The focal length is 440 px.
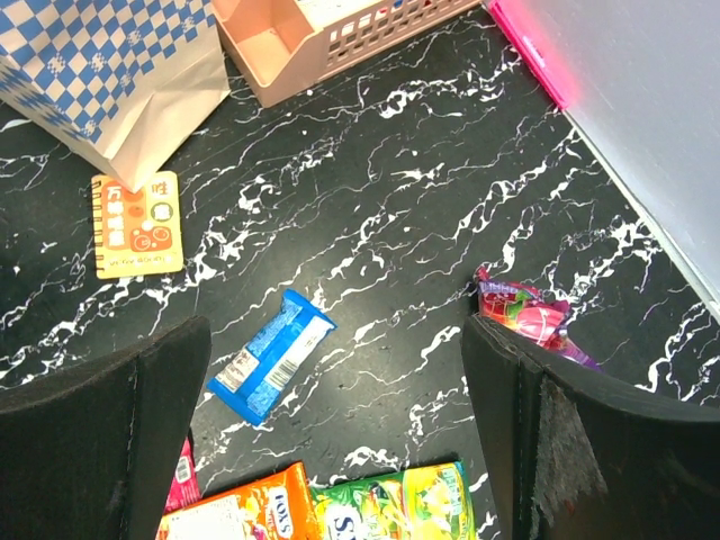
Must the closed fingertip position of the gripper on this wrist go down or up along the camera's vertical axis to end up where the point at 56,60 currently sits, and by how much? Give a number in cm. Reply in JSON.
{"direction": "up", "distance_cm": 14.8}

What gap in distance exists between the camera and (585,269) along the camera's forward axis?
51.7 centimetres

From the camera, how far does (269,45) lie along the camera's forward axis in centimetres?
49.4

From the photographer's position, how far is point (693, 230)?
1.705ft

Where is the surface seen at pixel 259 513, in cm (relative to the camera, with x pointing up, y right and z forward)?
(-22.0, -9.3, 40.3)

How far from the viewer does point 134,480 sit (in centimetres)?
9.6

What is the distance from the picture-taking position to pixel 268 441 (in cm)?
43.4

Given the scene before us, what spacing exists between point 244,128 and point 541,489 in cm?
46.7

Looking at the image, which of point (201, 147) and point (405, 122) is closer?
point (201, 147)

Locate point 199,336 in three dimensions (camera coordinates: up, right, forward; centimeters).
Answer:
(-1.9, -5.0, 13.7)

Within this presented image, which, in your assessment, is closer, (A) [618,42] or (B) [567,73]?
(A) [618,42]

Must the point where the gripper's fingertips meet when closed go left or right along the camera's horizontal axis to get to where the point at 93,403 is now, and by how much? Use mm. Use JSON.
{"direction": "left", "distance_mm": 41}

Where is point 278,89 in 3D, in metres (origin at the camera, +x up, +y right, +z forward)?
(0.194, -0.087, 0.464)

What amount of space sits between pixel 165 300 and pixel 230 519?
21.4cm

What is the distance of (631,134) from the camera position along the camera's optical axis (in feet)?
1.679

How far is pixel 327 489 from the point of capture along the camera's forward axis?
42.6cm

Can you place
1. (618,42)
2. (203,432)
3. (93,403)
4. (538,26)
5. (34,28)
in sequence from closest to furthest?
(93,403) < (34,28) < (203,432) < (618,42) < (538,26)

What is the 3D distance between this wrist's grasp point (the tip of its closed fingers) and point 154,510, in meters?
0.073

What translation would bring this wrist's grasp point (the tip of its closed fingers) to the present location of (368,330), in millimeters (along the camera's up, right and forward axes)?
(-42, 16, 317)

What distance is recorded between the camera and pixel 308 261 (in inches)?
18.41

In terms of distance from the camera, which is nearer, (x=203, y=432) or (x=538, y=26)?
(x=203, y=432)

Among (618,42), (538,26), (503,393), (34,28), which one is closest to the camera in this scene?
(503,393)

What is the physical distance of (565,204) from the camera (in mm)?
526

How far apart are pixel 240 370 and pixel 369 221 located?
8.07 inches

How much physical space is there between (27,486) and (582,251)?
554 mm

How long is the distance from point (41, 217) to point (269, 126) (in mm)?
246

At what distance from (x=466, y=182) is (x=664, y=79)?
0.221m
